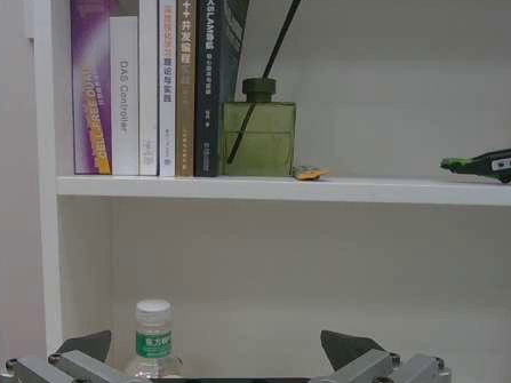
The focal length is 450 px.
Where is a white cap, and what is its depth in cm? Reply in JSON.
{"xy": [152, 312], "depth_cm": 49.7}
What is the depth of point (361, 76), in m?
0.65
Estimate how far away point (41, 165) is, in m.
0.45
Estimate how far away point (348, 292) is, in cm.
71.0
